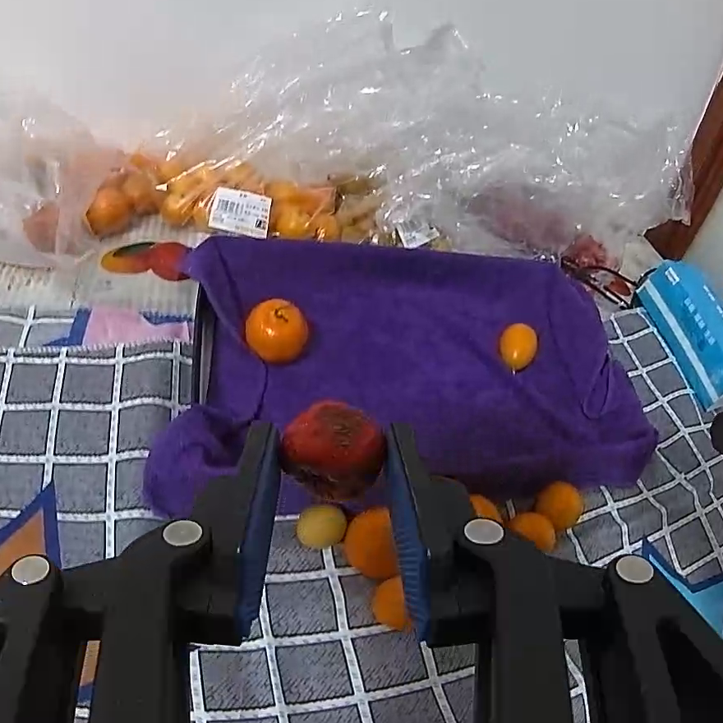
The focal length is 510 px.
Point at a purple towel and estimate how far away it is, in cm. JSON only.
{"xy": [404, 325], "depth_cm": 40.0}
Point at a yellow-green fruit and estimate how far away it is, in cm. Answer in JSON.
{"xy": [322, 526], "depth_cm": 25.4}
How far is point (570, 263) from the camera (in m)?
0.486
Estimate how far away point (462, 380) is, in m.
0.370
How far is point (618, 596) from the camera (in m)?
0.056
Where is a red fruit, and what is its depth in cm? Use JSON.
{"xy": [331, 448], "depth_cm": 11.0}
